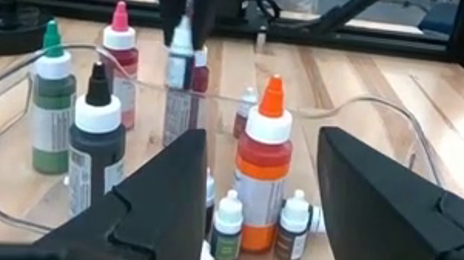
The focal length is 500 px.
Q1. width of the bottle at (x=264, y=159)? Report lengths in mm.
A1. 33 millimetres

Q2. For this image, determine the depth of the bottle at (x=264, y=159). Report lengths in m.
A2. 0.311 metres

